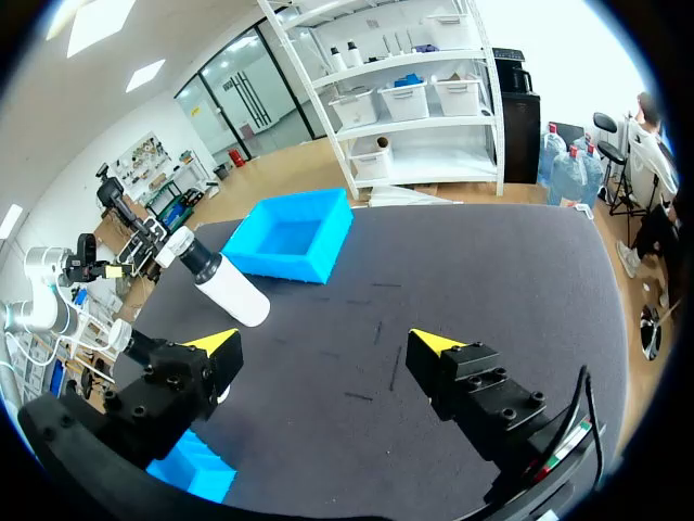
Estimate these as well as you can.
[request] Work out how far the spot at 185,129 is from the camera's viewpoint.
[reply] 3.69 m
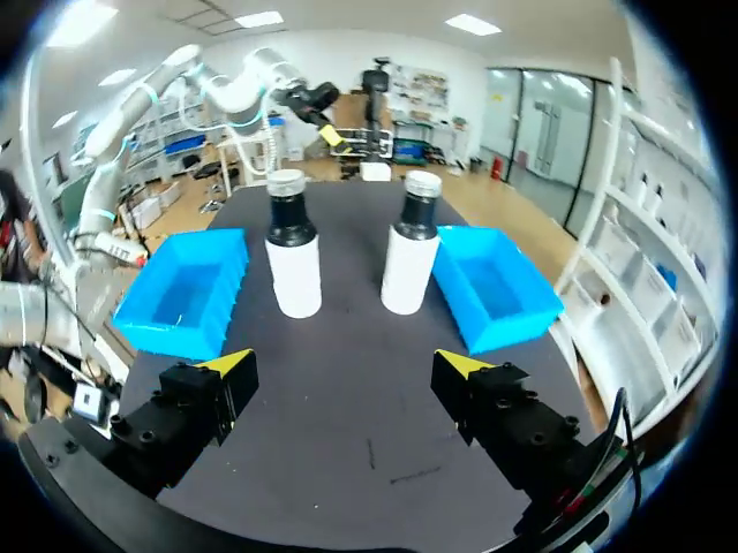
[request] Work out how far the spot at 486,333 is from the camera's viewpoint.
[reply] 0.27 m
